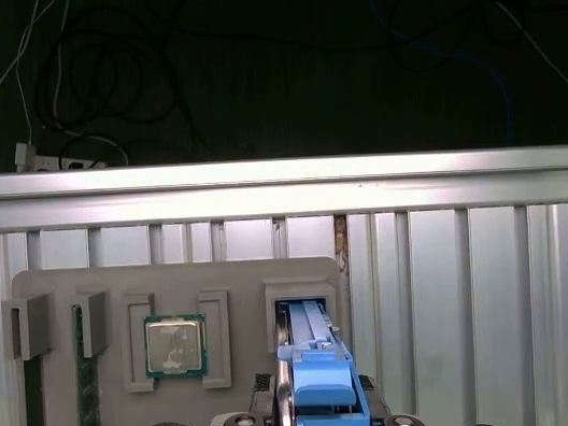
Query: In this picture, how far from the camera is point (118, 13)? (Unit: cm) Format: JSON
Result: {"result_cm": 111.8}
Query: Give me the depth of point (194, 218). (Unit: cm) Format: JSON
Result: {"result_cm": 27.5}
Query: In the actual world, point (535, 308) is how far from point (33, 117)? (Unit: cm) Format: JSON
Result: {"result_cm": 120.9}
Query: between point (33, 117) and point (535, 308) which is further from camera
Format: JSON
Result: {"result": "point (33, 117)"}
